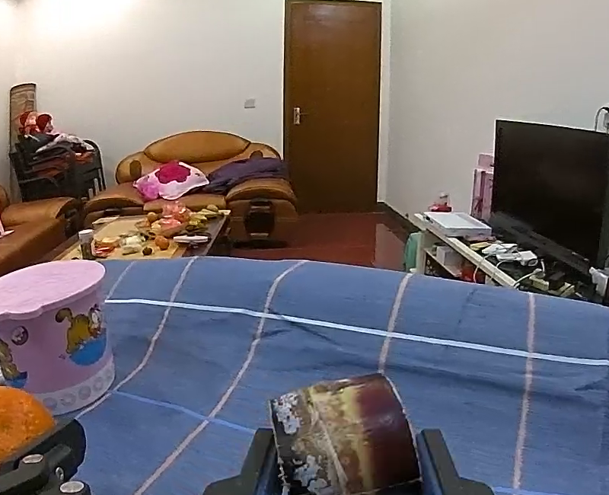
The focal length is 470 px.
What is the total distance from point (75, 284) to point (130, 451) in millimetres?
115

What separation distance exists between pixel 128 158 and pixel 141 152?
120 mm

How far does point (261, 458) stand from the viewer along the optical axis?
96 millimetres

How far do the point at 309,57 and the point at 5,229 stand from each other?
2.92m

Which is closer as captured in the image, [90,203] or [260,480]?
[260,480]

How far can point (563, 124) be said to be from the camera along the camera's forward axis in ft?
5.54

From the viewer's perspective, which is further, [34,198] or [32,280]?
[34,198]

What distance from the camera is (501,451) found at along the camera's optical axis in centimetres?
22.4

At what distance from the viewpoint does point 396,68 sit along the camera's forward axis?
4.00 m

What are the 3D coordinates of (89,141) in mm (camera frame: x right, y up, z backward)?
(-1962, 1025, -3907)

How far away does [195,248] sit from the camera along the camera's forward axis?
6.109 ft

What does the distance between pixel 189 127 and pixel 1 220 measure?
1.88 m

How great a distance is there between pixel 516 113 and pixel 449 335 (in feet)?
7.01

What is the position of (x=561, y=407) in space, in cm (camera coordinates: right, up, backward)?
(14.9, -8.9, -23.0)

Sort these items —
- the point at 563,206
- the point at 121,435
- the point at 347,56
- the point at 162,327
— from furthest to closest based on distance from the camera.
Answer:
the point at 347,56, the point at 563,206, the point at 162,327, the point at 121,435

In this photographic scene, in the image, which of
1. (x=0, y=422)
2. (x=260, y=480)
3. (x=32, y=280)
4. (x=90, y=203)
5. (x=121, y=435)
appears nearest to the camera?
(x=260, y=480)

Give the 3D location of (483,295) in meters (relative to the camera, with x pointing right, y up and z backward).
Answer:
(0.118, -0.030, -0.295)

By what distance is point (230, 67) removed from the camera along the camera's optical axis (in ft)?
13.21

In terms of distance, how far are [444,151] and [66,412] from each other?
3.04m

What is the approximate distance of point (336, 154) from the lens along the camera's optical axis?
4358 millimetres

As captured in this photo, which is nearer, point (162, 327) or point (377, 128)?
point (162, 327)

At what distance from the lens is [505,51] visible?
2.11 meters

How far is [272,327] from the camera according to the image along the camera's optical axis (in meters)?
0.32
